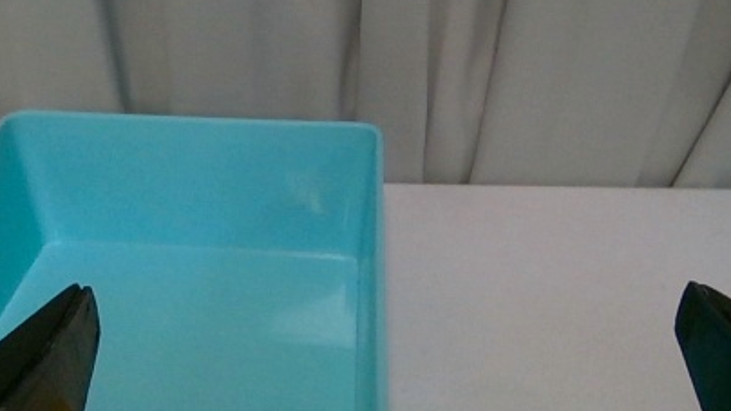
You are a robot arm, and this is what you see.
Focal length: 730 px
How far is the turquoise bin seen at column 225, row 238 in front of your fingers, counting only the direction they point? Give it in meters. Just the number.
0.312
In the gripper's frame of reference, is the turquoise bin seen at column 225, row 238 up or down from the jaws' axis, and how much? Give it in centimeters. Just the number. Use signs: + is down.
23.3
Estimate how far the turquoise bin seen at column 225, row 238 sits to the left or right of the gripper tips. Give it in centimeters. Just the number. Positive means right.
-6.6
